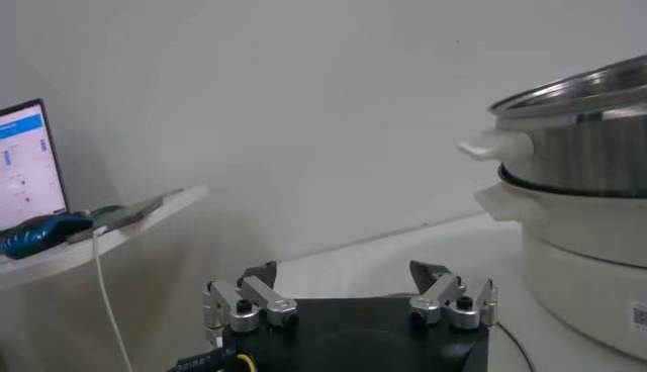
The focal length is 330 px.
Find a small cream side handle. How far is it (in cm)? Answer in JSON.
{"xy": [503, 147], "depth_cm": 29.3}
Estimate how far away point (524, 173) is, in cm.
30.5
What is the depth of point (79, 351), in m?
0.843
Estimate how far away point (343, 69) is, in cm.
61.7
